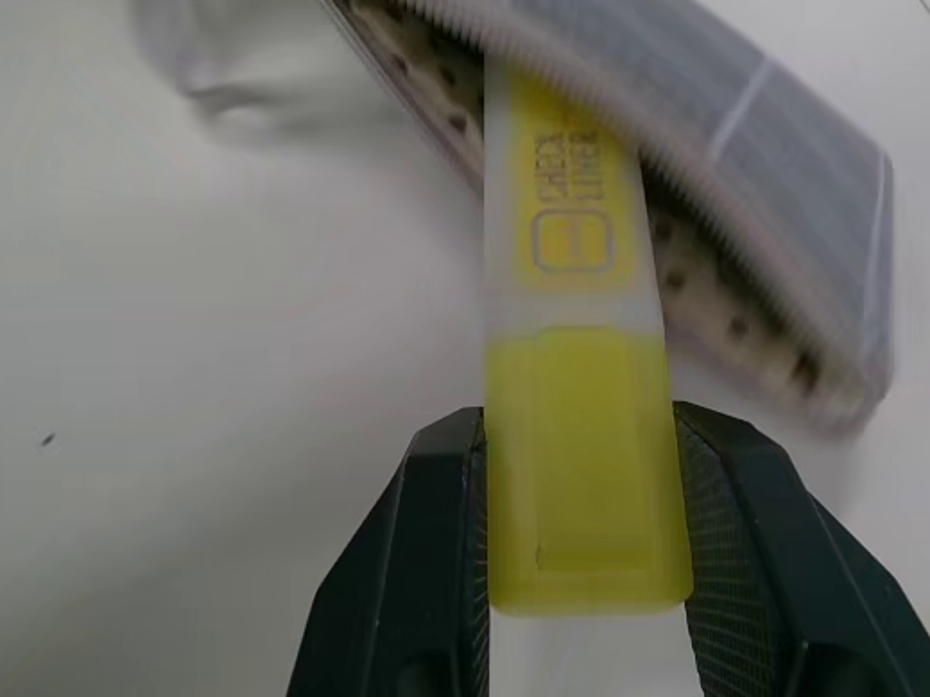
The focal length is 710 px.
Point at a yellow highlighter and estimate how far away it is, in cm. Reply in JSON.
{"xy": [583, 475], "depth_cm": 8.6}
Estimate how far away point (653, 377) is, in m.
0.093
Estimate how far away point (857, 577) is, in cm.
6.3
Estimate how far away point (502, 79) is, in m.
0.114
